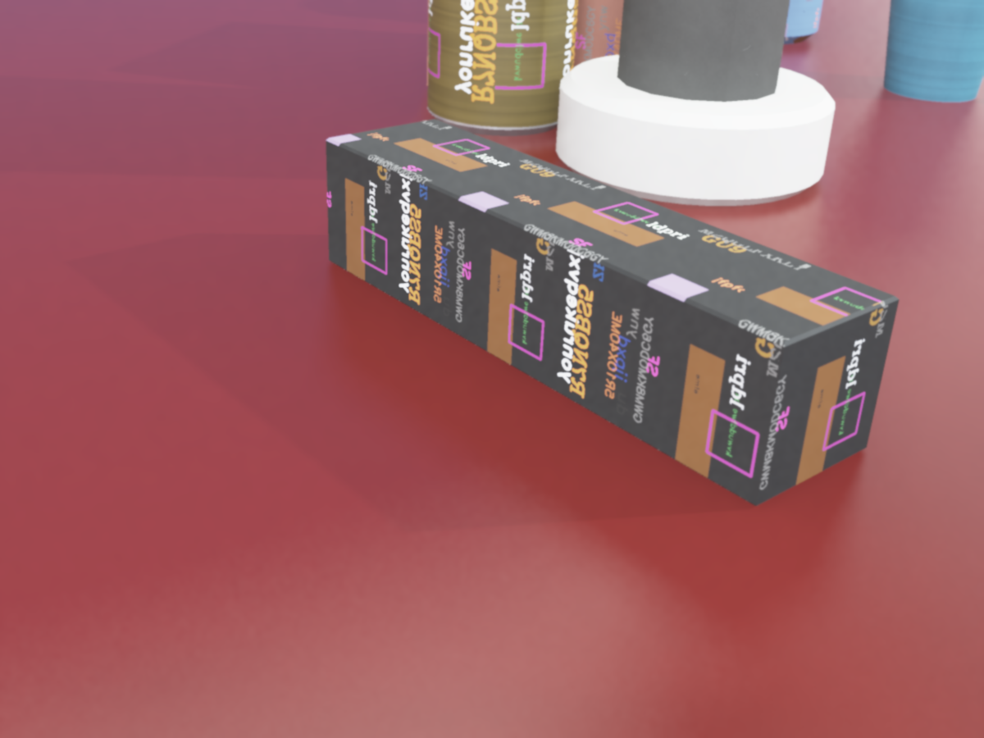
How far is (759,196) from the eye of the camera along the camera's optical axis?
443 millimetres

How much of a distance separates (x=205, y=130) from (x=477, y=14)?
5.04 inches

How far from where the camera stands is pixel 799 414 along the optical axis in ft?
0.849

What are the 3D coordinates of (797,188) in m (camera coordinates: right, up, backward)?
(0.118, 0.070, -0.452)

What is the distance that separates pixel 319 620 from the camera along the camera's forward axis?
22.3 centimetres

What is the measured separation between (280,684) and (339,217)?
0.192 meters

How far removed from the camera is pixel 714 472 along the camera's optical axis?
0.885ft

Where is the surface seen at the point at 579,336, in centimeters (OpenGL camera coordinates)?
(2.2, 0.8, -29.4)

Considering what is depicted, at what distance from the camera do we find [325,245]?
393 millimetres

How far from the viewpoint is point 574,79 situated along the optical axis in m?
0.469

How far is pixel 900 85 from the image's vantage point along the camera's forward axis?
0.612m

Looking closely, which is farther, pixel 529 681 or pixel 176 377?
pixel 176 377

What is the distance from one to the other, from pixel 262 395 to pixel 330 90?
31.2 centimetres

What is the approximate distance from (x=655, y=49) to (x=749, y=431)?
231 mm

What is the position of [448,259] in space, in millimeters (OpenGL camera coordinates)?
(-12, 31, -328)

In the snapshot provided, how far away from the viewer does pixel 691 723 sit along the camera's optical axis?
20.3 centimetres

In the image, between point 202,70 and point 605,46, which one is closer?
point 605,46

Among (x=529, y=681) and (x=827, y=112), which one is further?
(x=827, y=112)

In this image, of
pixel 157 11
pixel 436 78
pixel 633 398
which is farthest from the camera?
pixel 157 11

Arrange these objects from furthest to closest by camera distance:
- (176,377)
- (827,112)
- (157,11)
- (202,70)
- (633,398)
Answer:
(157,11), (202,70), (827,112), (176,377), (633,398)

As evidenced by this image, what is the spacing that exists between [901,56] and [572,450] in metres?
0.419

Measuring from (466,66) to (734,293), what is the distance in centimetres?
27.1

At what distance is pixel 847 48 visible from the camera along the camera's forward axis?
715 mm
